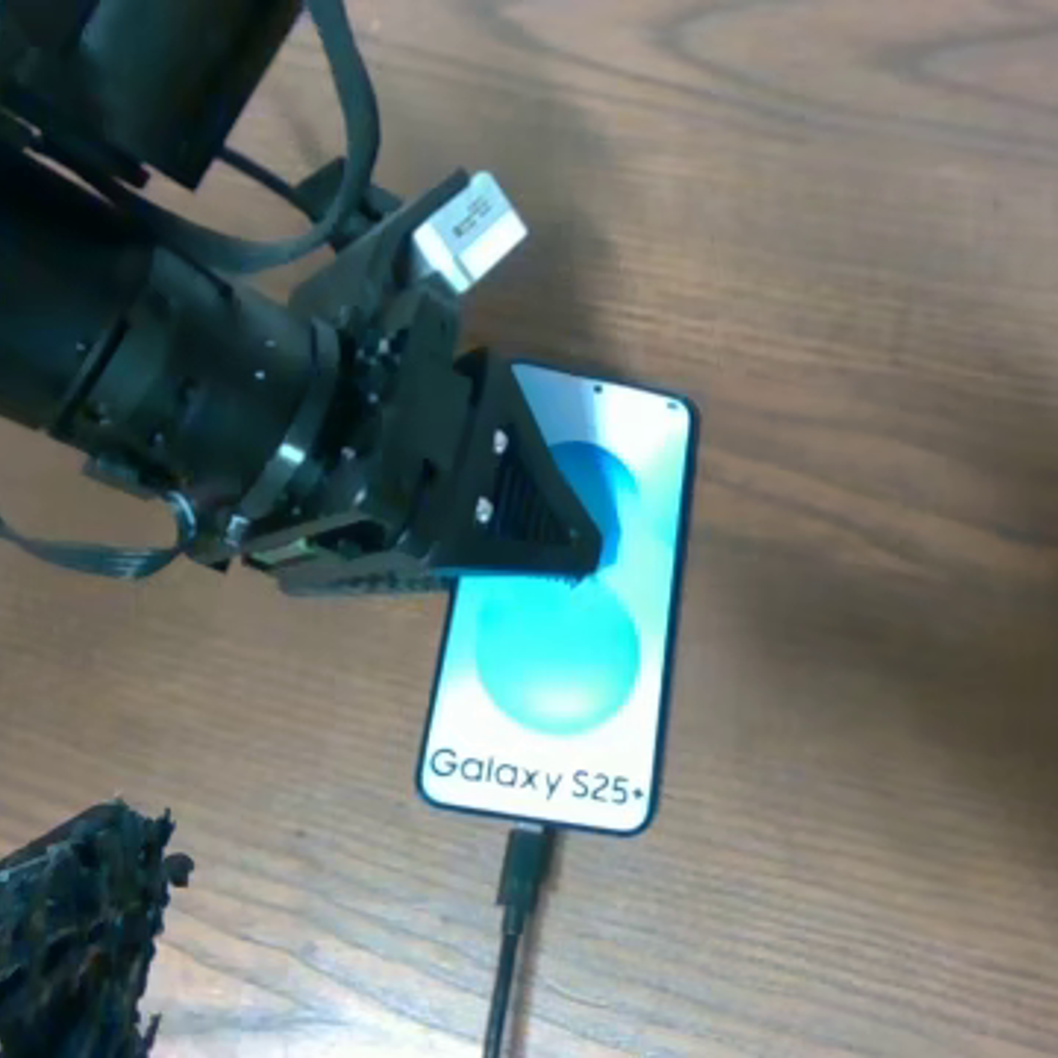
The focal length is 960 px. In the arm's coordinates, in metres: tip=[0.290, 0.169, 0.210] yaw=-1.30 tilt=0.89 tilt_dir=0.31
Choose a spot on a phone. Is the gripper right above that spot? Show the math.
Phone: pixel (548, 709)
Spot straight below the gripper: (646, 956)
Offset right in the image ≈ -0.032 m
Offset up in the image ≈ 0.073 m
Image right, in the arm's axes = (cos(yaw), sin(yaw)) = (cos(-1.30), sin(-1.30)) = (0.267, -0.964)
Image up, in the arm's axes = (-sin(yaw), cos(yaw)) = (0.964, 0.267)
Move = offset right × image right + offset up × image up = -0.032 × (0.267, -0.964) + 0.073 × (0.964, 0.267) = (0.062, 0.050) m
Target = tip + move = (0.290, 0.169) + (0.062, 0.050) = (0.352, 0.219) m
Distance to move = √(0.062² + 0.050²) = 0.080 m
Lined up (within 0.02 m)? 0.080 ≥ 0.02, so no
